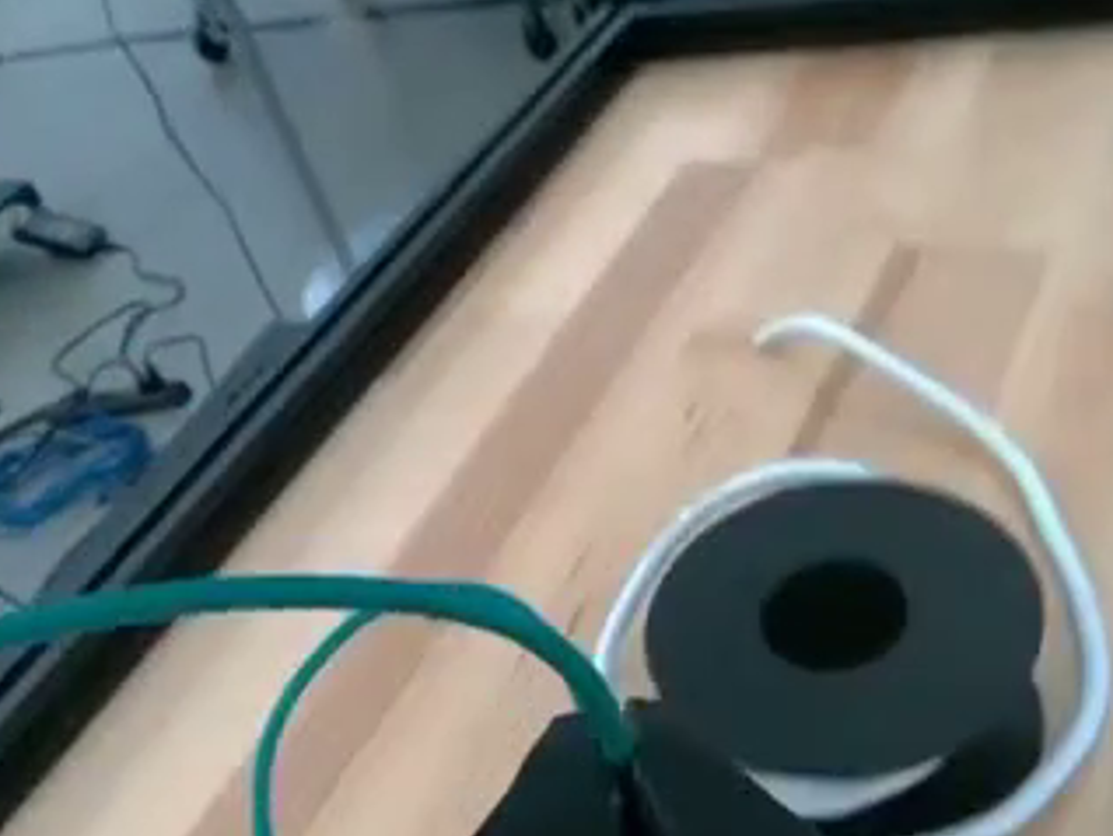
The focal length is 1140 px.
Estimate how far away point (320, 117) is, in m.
2.55
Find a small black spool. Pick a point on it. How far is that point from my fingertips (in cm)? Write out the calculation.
Where the fingertips would meet: at (621, 765), depth ≈ 11.0 cm
Small black spool: at (845, 610), depth ≈ 20.4 cm
Forward = object depth - fingertip depth = 20.4 - 11.0 = 9.4 cm
Right of the fingertips ≈ 4.9 cm
Down from the fingertips ≈ -1.1 cm
Total distance = √(forward² + right² + down²) = √(9.4² + 4.9² + (-1.1)²) = 10.7 cm
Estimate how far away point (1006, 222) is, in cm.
31.1
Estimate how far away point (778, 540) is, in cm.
21.2
